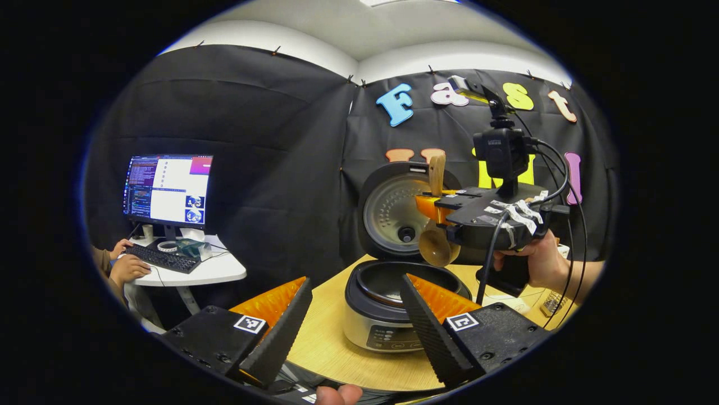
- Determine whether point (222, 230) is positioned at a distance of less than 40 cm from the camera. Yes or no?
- No.
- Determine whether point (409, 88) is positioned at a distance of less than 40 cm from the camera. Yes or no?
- No.
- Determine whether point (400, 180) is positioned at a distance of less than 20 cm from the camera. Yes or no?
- No.
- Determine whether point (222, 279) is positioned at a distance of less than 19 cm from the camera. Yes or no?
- No.
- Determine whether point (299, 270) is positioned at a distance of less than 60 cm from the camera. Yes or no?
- No.
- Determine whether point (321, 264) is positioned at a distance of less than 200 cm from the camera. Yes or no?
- Yes.
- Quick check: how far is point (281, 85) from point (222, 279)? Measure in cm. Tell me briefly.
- The segment joining point (281, 85) and point (222, 279) has a length of 101.3 cm.
